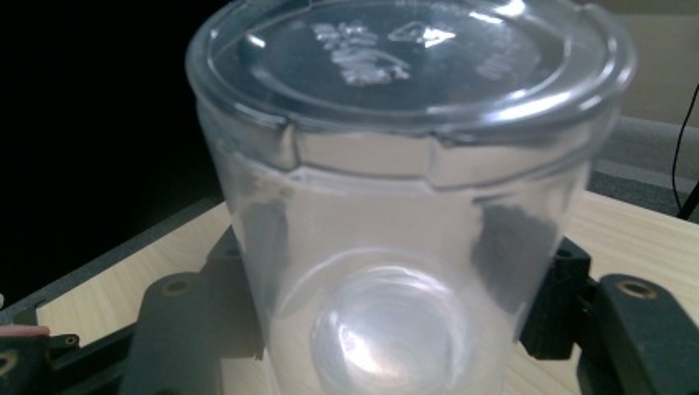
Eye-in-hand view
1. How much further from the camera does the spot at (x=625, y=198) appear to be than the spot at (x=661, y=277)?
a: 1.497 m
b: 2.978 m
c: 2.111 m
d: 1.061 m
d: 1.061 m
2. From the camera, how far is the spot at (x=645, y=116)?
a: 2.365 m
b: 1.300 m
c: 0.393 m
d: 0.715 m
b: 1.300 m
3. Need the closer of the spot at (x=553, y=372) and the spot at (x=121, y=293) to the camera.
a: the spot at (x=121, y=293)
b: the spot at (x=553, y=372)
b: the spot at (x=553, y=372)
